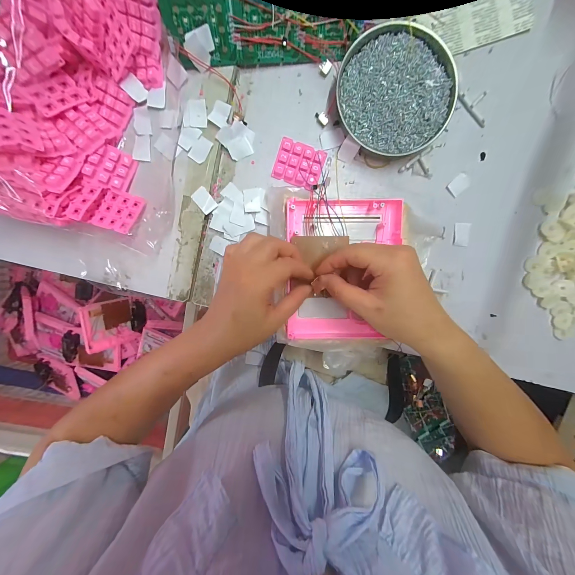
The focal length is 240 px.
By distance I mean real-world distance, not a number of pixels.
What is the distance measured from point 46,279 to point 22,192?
0.744m

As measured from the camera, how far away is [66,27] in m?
0.242

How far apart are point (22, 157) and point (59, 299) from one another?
0.732m

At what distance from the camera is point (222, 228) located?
0.314 meters

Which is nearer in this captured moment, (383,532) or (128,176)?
(383,532)

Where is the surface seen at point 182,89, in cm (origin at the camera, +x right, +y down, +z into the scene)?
(-12.3, -23.3, 28.7)

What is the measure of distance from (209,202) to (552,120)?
0.441m

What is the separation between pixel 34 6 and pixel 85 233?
0.688 feet

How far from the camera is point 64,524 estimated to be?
0.568 ft

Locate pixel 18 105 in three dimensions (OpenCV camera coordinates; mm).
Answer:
(-274, -186, 249)

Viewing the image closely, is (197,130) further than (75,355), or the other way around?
(75,355)

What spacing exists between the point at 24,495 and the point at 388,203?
0.416m

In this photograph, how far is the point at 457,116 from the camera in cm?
30.3

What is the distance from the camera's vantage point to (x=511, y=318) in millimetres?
338

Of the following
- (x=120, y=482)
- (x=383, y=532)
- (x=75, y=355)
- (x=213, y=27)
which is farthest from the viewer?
(x=75, y=355)

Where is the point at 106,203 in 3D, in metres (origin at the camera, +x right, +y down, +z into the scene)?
(-0.218, -0.101, 0.293)

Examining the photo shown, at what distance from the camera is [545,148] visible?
0.312 m

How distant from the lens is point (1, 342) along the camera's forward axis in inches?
35.47

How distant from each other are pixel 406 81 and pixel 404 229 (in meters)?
0.172

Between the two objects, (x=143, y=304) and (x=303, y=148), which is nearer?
(x=303, y=148)

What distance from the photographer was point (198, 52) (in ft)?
0.887

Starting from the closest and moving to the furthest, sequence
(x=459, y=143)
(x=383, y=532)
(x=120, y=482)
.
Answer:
(x=383, y=532) → (x=120, y=482) → (x=459, y=143)

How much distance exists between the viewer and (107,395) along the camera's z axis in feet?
0.863
